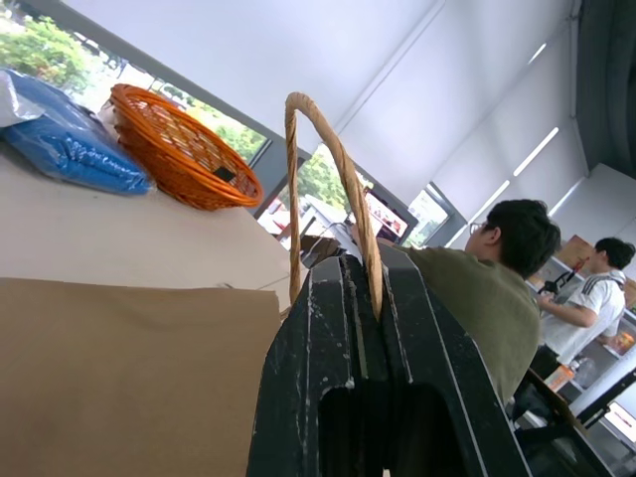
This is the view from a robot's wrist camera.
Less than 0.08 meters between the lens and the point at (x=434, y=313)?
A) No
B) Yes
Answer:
B) Yes
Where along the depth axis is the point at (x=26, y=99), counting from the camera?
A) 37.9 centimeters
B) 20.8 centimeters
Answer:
A) 37.9 centimeters
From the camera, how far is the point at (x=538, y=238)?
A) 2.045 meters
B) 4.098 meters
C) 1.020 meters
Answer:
C) 1.020 meters
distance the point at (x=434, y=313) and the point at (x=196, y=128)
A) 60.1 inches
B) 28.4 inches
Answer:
B) 28.4 inches
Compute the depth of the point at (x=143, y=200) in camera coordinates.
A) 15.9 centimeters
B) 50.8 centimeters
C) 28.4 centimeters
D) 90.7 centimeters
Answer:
B) 50.8 centimeters
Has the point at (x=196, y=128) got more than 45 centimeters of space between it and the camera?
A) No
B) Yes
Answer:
B) Yes
